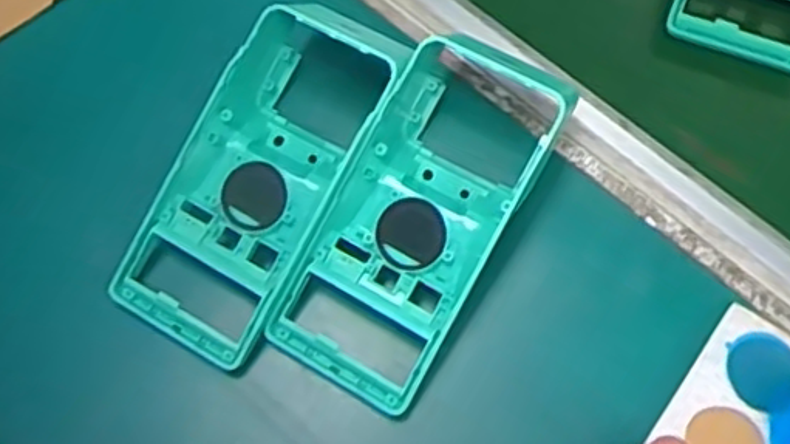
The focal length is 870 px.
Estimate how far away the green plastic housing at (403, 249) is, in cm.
43.0
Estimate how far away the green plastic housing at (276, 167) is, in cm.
43.8
